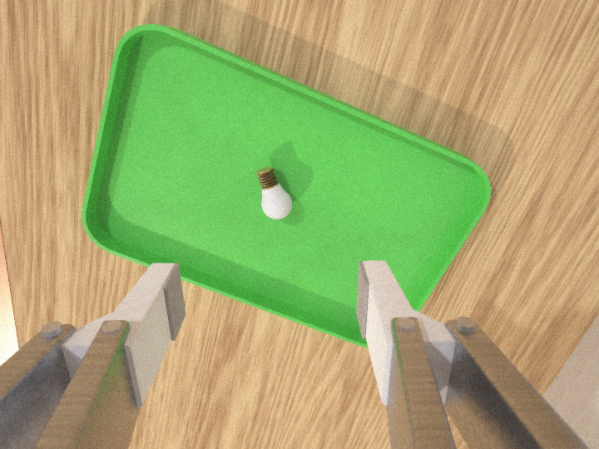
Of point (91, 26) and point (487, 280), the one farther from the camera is point (487, 280).
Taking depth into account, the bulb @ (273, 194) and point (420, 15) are 14 cm apart.
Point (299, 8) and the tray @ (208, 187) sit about 13 cm from each other.
